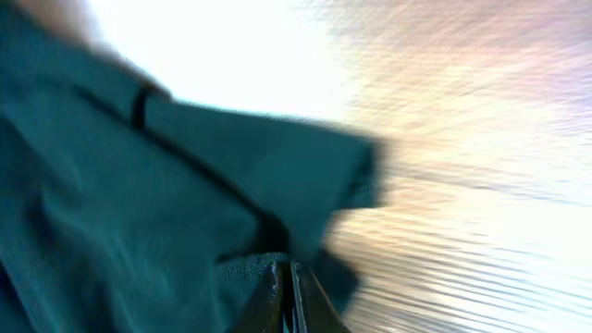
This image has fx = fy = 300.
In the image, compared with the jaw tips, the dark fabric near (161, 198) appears higher.
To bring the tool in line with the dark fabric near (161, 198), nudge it left.
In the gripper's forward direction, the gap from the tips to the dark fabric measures 6.0 centimeters.
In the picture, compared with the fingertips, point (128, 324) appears lower.
